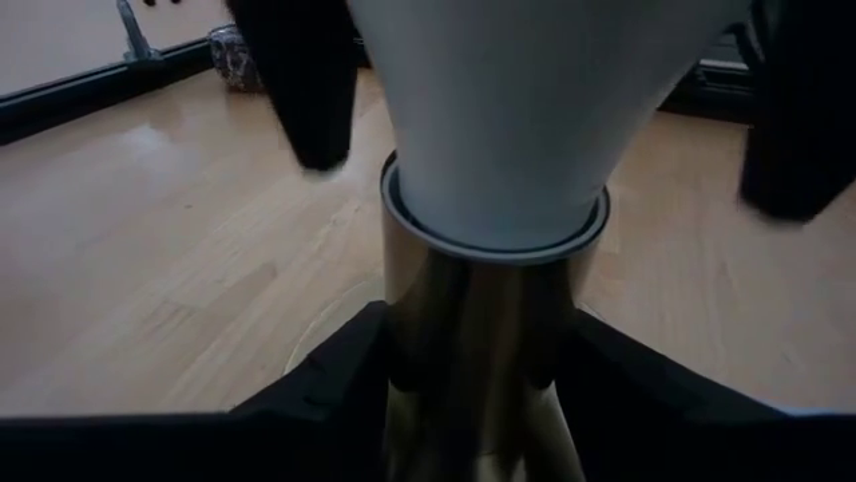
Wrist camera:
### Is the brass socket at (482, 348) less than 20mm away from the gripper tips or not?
no

